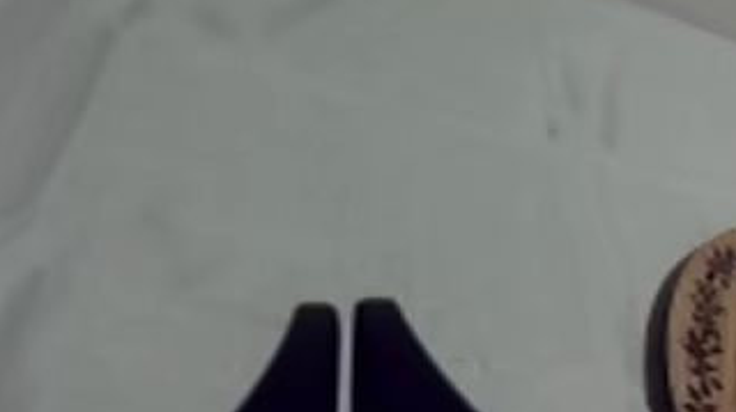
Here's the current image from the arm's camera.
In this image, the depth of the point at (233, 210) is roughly 39.3 cm.
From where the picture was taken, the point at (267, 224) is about 39.5 cm away.
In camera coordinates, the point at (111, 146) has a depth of 39.9 cm.
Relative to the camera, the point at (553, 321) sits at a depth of 40.5 cm.
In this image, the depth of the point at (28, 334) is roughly 31.3 cm.
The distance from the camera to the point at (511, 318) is 39.9 cm.
